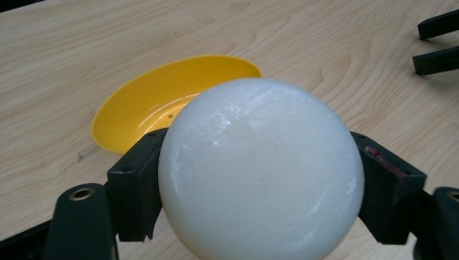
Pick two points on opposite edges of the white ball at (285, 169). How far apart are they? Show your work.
Physical size: about 6.4 cm
Opposite edges: (159, 169), (362, 169)
Apparent size = 362 - 159 = 203 px
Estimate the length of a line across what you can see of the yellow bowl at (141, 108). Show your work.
Physical size: about 11.9 cm
Opposite edges: (92, 136), (233, 57)
Apparent size = sqrt((233 - 92)^2 + (136 - 57)^2) = 162 px
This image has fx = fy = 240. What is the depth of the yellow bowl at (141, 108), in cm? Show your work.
Distance from the camera = focal length * physical size / apparent size = 240 * 11.9 / 162 = 17.6 cm
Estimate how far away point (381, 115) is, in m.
0.235
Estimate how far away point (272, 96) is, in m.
0.078
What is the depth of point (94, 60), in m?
0.267
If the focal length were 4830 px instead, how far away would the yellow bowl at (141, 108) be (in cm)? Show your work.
Distance from the camera = focal length * physical size / apparent size = 4830 * 11.9 / 162 = 354.8 cm
